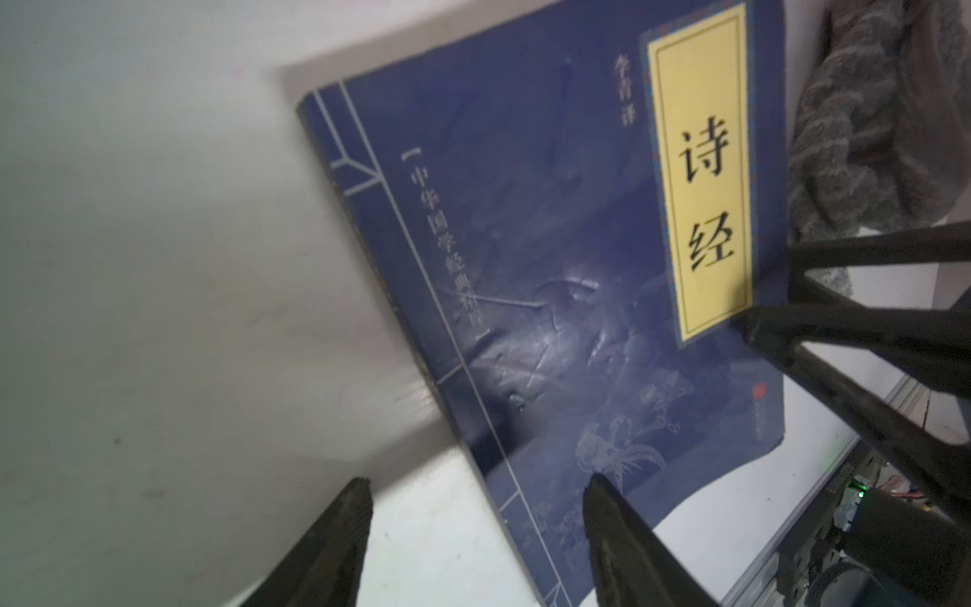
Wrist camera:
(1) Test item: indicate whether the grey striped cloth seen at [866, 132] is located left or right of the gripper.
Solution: Right.
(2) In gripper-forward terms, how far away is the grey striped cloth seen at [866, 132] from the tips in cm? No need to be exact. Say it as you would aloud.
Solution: Twelve centimetres.
